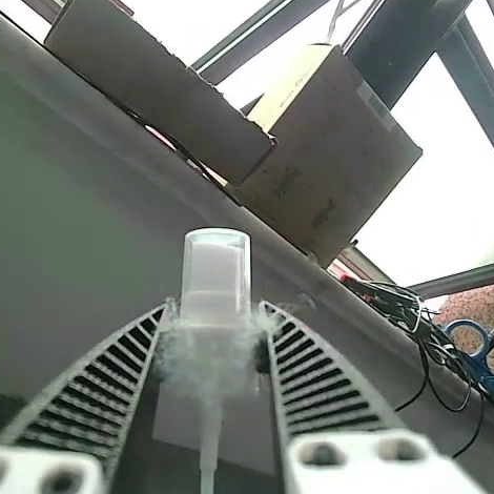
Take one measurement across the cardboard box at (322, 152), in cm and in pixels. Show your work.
Physical span ≈ 20.2 cm
Edges: (259, 100), (382, 201)
Apparent span = √((382 − 259)² + (201 − 100)²) = 159 px
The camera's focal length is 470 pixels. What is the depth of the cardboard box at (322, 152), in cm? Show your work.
Depth = focal length × physical span ÷ apparent span = 470 × 20.2 ÷ 159 = 59.7 cm
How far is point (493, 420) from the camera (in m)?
0.948
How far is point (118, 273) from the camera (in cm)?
42.7
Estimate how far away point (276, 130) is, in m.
0.507
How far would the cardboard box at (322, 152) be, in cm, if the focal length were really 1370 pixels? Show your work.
Depth = focal length × physical span ÷ apparent span = 1370 × 20.2 ÷ 159 = 174.1 cm
